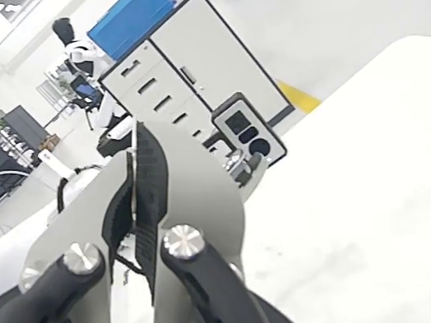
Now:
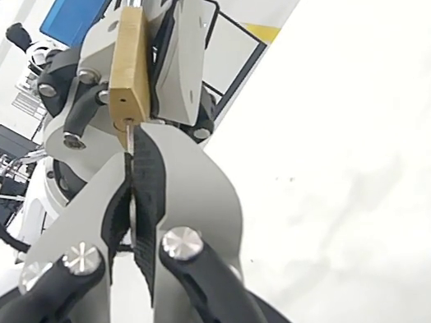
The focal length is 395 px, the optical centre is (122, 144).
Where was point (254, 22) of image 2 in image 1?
[290, 83]
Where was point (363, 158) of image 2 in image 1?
[347, 255]
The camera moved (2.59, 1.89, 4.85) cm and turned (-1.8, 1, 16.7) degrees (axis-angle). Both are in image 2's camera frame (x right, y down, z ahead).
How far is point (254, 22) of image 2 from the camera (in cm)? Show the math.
Match in image 1: (290, 83)
Lens distortion: small
With the camera's turn undone = (290, 83) rotated by (1.8, -1, -16.7) degrees = (257, 26)
Shift in y = 26 − 22 = 4 px, too small to triangulate
Depth ≈ 255.3 cm
